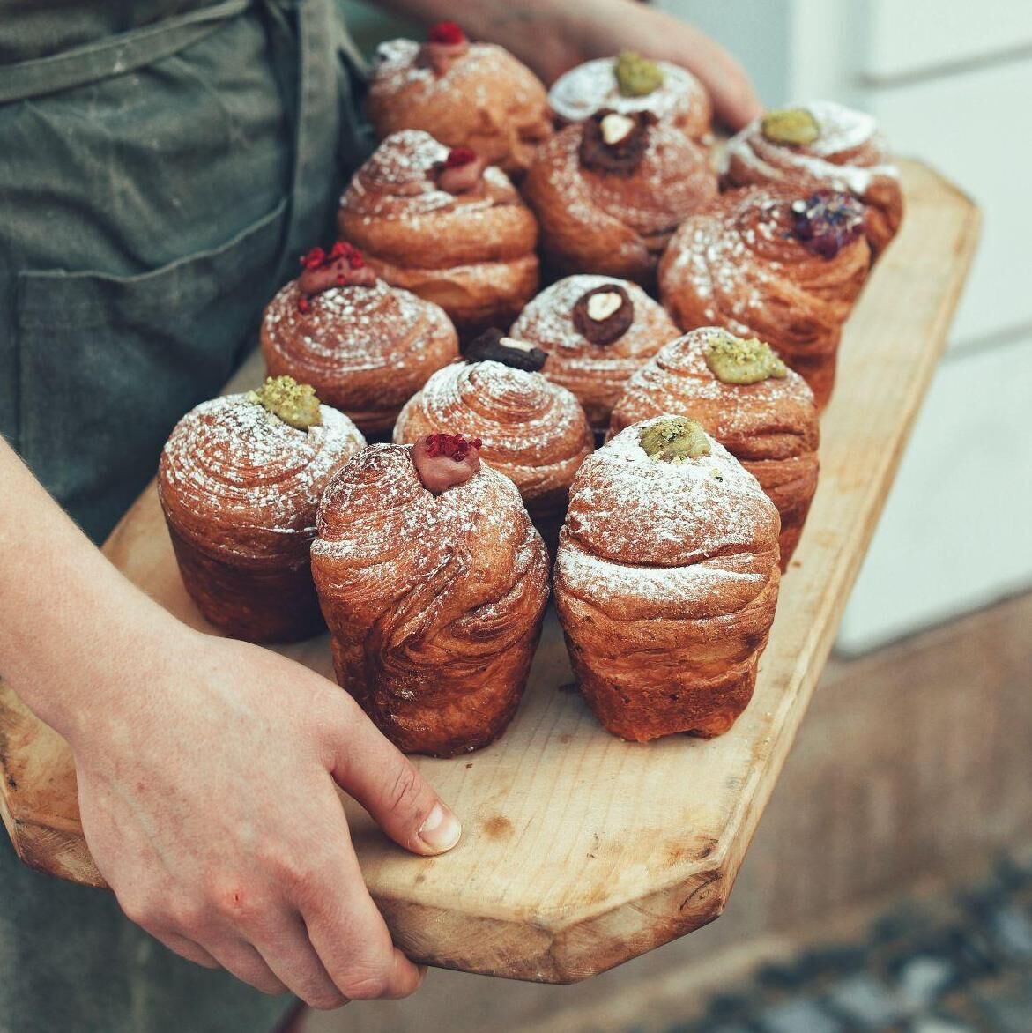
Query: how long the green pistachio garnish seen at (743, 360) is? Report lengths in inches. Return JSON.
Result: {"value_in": 1.2}
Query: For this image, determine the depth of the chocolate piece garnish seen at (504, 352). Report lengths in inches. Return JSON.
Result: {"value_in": 28.6}
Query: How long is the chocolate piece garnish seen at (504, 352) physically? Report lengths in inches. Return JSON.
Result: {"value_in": 1.2}
